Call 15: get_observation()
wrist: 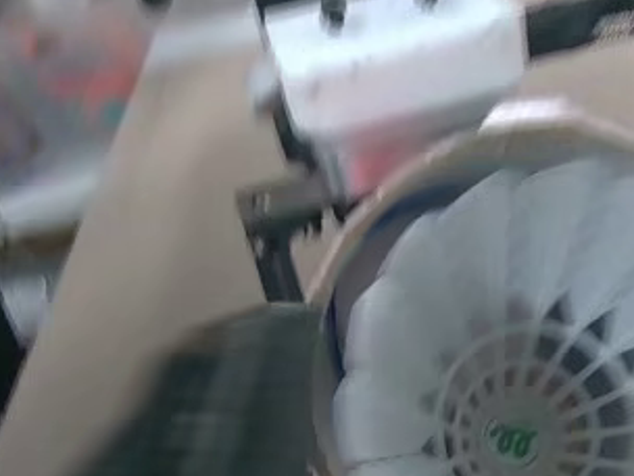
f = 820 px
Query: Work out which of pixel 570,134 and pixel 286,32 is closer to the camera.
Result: Pixel 570,134
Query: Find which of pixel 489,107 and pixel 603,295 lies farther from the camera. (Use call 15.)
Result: Pixel 489,107
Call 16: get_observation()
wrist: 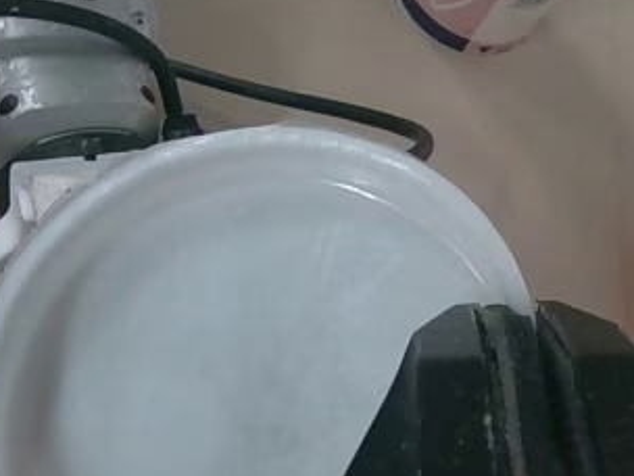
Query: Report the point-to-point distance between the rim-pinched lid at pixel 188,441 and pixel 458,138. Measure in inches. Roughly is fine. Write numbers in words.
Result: Ten inches
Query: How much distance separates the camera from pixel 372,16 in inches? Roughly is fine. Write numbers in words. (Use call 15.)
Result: Six inches
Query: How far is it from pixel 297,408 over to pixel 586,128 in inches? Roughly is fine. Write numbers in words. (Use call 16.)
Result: Twelve inches
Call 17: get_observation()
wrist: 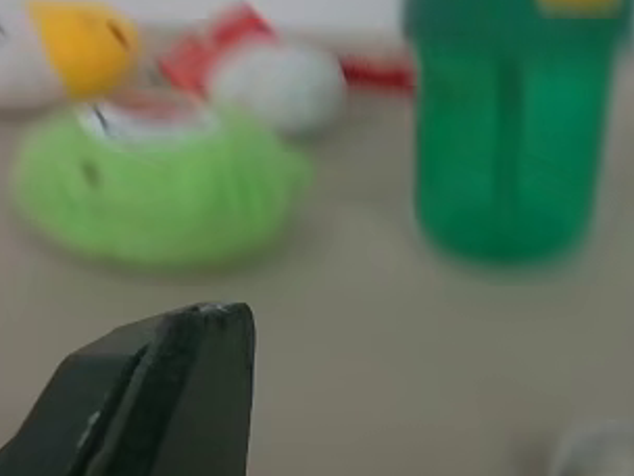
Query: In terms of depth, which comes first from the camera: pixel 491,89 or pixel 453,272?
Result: Pixel 491,89
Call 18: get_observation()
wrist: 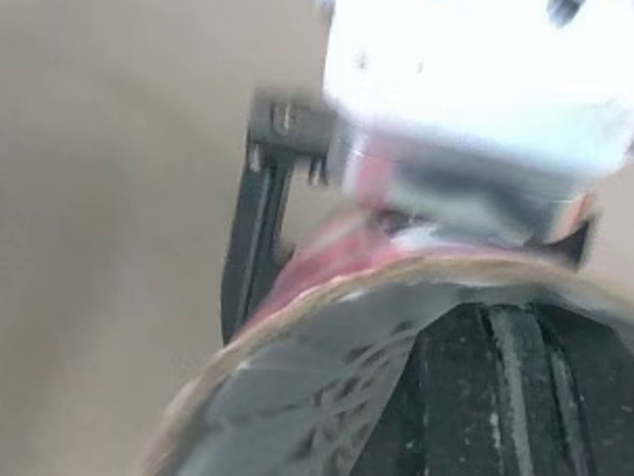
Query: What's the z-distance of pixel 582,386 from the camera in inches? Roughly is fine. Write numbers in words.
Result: Three inches
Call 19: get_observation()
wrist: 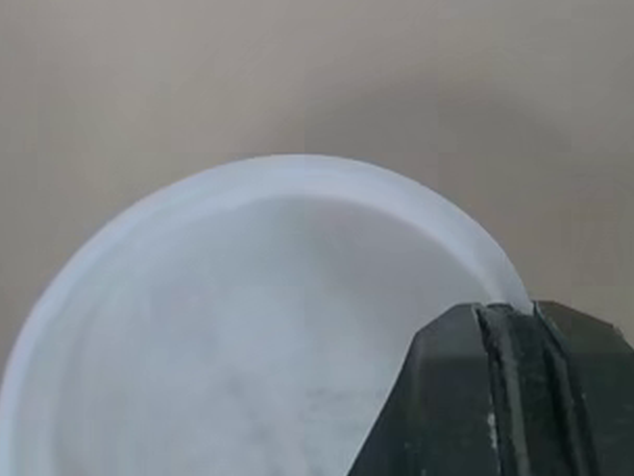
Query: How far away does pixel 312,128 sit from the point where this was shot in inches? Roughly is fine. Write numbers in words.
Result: Five inches
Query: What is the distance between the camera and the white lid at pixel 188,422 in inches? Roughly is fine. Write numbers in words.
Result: Four inches
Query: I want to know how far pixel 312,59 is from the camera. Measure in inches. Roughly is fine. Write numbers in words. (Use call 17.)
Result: Sixteen inches
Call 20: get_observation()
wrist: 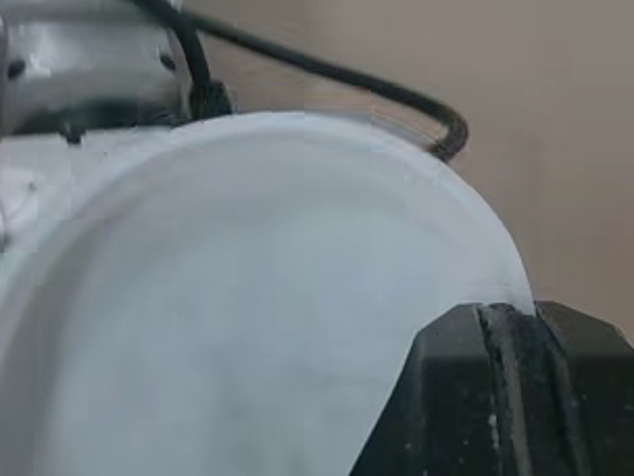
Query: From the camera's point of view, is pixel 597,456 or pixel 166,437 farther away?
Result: Pixel 166,437
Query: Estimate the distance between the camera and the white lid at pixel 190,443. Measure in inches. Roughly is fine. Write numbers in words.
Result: Four inches
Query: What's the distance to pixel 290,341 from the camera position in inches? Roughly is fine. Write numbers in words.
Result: Four inches
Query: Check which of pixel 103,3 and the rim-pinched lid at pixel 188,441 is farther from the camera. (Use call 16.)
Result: Pixel 103,3
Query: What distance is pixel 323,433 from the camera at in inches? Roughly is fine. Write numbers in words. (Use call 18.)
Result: Four inches
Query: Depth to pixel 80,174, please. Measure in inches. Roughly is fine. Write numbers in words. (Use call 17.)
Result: Twelve inches
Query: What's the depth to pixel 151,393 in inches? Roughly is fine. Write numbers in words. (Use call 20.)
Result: Four inches
